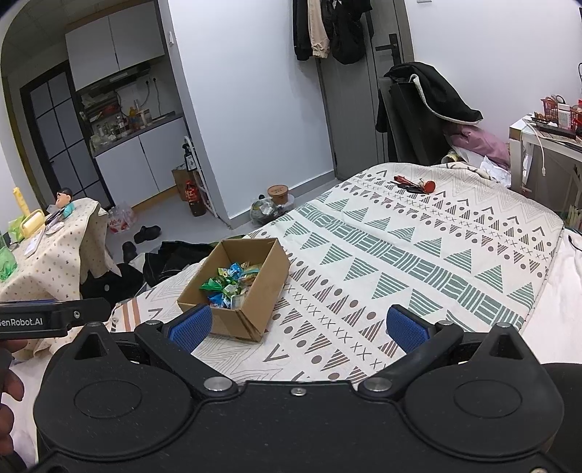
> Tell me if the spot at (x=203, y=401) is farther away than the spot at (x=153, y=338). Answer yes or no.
no
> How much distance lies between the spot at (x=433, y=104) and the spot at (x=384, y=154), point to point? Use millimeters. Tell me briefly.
About 756 mm.
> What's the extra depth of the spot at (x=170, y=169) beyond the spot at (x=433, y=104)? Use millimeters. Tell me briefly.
About 1680 mm further away.
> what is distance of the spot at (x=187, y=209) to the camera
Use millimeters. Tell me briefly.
Roughly 2234 mm from the viewpoint.
